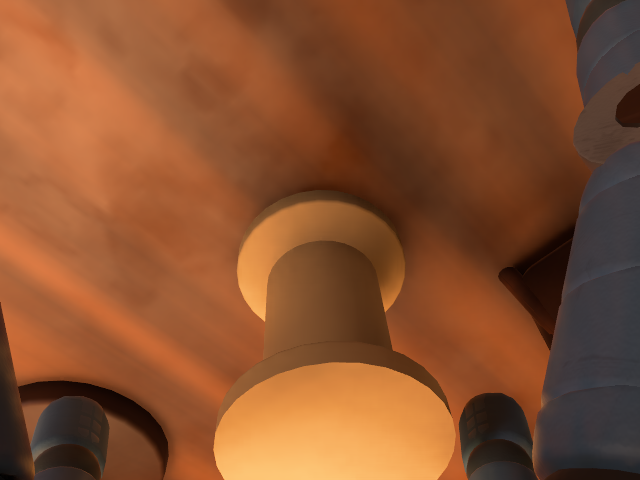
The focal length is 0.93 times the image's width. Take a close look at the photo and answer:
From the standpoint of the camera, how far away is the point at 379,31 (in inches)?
7.53

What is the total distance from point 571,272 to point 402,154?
15.0cm

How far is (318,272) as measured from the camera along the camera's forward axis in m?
0.198

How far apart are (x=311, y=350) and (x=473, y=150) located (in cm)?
10.6

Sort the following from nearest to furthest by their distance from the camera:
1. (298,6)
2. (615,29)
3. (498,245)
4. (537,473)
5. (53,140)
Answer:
(537,473) < (615,29) < (298,6) < (53,140) < (498,245)

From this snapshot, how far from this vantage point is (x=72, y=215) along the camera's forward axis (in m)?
0.222

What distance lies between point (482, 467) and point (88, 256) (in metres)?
0.162

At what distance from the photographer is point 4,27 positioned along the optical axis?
0.186 m

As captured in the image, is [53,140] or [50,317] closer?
[53,140]

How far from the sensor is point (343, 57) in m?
0.195

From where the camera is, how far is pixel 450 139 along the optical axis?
21.2cm

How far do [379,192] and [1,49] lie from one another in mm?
135

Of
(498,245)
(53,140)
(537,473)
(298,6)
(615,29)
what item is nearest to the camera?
(537,473)

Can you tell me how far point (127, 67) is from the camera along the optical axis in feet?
0.636

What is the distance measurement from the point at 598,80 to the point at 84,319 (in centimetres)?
22.0

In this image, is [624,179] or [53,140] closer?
[624,179]

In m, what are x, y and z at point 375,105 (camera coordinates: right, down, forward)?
(0.019, -0.046, 0.204)

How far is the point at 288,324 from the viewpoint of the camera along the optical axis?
7.15 inches

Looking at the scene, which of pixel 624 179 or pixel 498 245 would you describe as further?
pixel 498 245

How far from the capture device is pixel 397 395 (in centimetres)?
15.2

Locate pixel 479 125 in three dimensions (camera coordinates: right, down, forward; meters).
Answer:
(0.056, -0.040, 0.210)

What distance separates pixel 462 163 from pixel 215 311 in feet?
0.382

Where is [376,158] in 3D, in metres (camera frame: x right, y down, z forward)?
(0.020, -0.029, 0.215)
